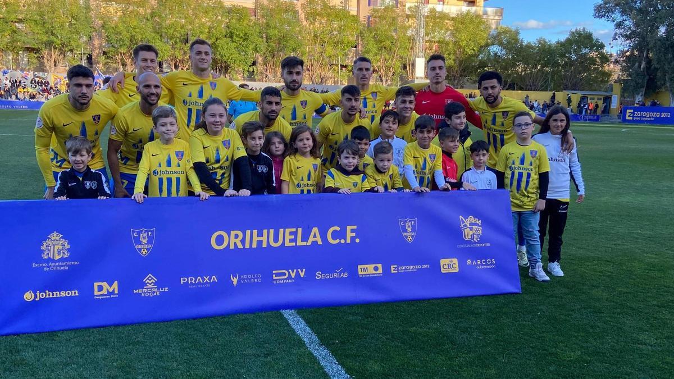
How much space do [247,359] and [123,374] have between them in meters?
0.80

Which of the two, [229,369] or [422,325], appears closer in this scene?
[229,369]

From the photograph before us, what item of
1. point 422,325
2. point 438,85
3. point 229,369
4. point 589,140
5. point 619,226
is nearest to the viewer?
point 229,369

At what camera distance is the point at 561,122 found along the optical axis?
17.2 ft

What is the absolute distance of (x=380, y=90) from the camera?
21.4 feet

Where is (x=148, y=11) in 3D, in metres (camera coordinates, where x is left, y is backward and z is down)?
(19.96, -52.91, -18.86)

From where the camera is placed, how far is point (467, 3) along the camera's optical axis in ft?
260

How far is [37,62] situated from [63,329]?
5805 centimetres

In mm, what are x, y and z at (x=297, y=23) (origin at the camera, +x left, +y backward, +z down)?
(4464, -56312, -18742)

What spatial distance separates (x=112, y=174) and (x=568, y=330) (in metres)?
4.44

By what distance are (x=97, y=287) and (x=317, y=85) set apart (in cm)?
5322

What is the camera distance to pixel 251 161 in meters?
4.89

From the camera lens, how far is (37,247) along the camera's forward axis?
366 centimetres

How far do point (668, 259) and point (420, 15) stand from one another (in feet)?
189

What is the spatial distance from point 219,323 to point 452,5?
80902 mm

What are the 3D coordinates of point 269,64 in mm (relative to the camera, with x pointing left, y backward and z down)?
(7894, -58750, -14731)

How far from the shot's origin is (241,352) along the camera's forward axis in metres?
3.54

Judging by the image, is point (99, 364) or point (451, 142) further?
point (451, 142)

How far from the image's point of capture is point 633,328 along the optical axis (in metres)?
4.09

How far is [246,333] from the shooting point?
3.82 meters

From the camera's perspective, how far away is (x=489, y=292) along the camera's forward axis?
15.1 ft

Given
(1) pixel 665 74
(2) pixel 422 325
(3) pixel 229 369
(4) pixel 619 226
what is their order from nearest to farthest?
(3) pixel 229 369
(2) pixel 422 325
(4) pixel 619 226
(1) pixel 665 74

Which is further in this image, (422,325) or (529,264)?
(529,264)
